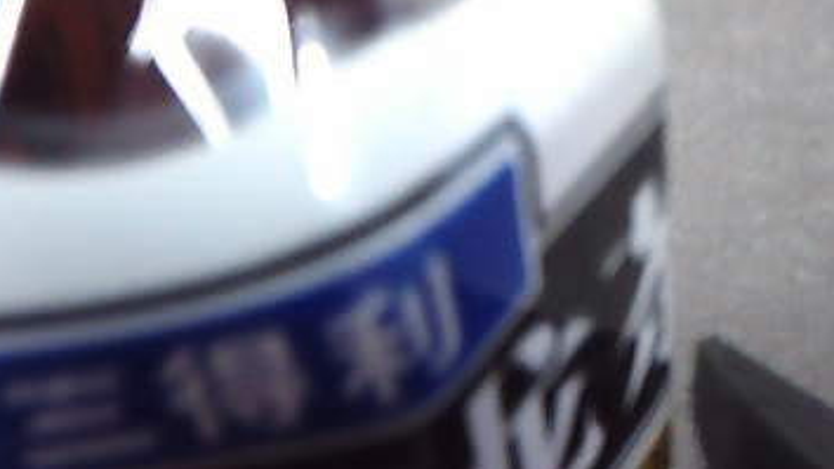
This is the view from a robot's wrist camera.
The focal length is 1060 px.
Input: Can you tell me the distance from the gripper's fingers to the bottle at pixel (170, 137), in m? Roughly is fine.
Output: 0.08
